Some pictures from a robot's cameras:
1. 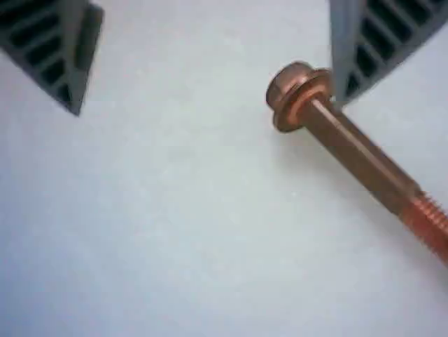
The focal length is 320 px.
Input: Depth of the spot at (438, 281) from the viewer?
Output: 23.7 centimetres
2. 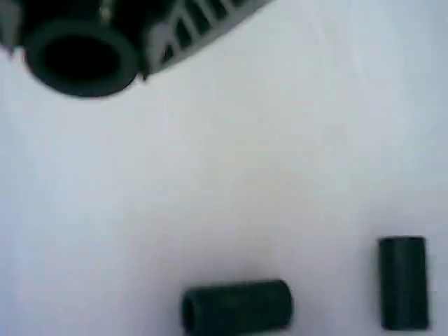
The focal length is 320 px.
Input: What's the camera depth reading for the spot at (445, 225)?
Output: 22.8 centimetres
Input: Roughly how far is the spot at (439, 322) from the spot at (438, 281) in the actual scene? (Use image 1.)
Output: 4.6 centimetres
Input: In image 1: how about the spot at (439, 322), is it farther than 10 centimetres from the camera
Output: yes
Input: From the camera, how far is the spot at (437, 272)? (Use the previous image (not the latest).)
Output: 23.3 centimetres
